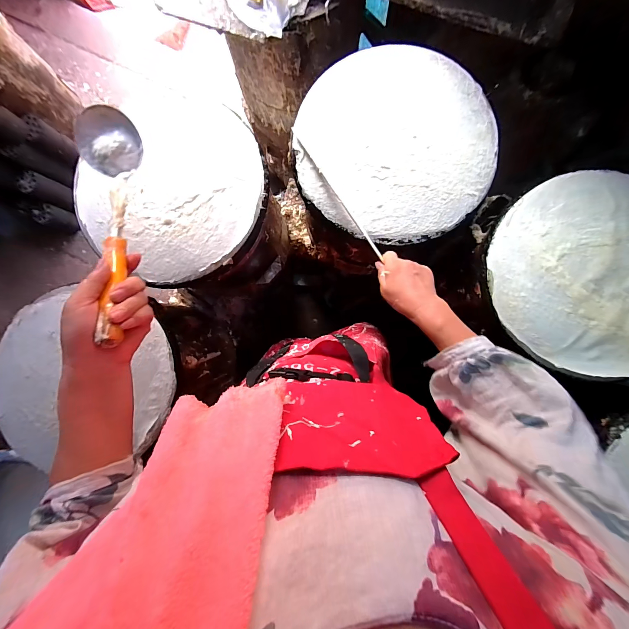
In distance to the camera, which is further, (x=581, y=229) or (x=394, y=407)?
(x=581, y=229)

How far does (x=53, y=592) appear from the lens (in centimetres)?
17.1

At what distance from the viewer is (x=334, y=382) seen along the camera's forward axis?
326 mm

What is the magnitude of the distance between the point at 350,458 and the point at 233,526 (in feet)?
0.30

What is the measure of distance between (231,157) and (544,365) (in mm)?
704

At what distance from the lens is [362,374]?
0.43m

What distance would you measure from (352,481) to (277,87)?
912 mm

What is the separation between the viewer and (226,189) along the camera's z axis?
55.5 centimetres

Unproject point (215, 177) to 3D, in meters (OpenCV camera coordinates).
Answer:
(-0.192, -0.267, 0.562)

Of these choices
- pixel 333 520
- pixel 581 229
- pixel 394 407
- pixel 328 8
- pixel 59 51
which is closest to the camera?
pixel 333 520

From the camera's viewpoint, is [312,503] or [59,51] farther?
[59,51]

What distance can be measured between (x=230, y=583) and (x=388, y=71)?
0.74 metres

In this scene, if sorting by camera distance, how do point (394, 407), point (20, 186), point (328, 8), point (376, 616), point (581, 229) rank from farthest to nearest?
point (20, 186) → point (328, 8) → point (581, 229) → point (394, 407) → point (376, 616)

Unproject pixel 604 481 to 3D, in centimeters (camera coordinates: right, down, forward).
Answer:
(26.5, 15.2, 26.4)

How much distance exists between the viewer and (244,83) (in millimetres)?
819

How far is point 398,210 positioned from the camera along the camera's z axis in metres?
0.53

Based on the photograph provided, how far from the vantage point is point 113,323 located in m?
0.30

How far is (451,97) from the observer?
537mm

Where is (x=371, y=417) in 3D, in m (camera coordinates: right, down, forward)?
(0.055, 0.100, 0.283)

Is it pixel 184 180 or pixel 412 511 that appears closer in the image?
pixel 412 511

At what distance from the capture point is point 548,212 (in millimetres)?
518

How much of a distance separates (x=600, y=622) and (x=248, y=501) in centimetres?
20.0

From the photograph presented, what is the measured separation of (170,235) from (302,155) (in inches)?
11.52
